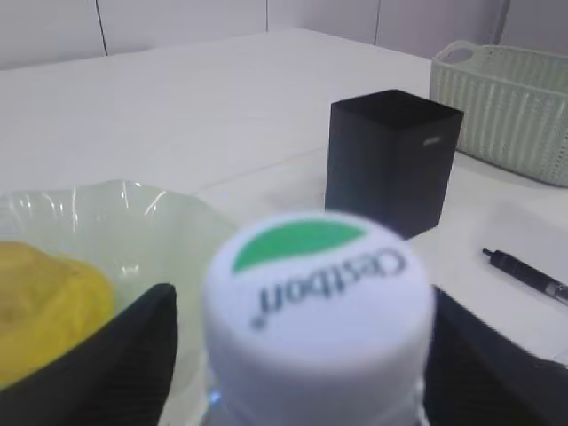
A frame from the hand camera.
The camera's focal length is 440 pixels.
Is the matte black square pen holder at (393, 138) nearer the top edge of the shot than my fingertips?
Yes.

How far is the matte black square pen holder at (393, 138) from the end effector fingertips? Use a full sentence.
The distance separating the matte black square pen holder at (393, 138) from the fingertips is 205 millimetres.

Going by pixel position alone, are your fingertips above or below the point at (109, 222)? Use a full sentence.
In the camera image, the fingertips are below the point at (109, 222).

